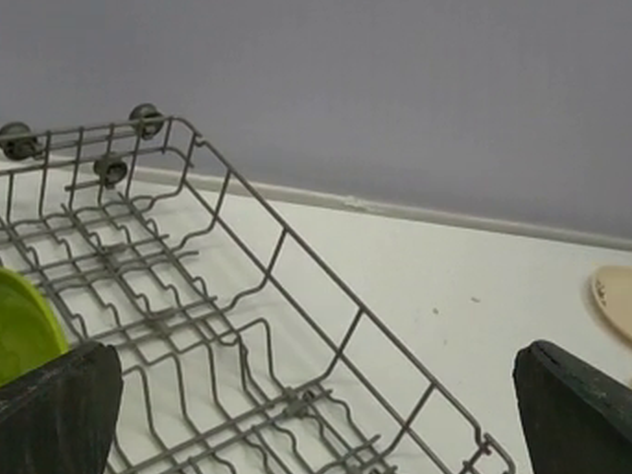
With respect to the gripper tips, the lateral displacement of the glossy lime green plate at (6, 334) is 19.9cm to the left.
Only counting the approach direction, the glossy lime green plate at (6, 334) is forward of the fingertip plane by 16.5cm.
